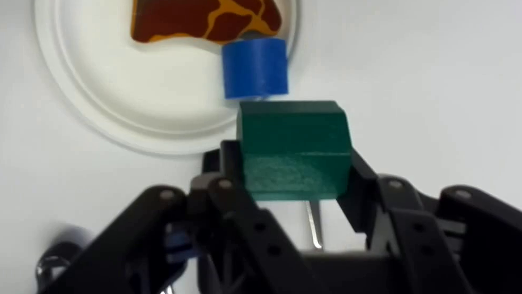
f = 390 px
1. Estimate the camera's range to the white plate near (x=143, y=88).
0.228 metres
2. How wide is the green block near (x=291, y=132) where the fingers would close on it?
0.040 metres
3. What depth does the camera see the green block near (x=291, y=132) at?
0.147 metres
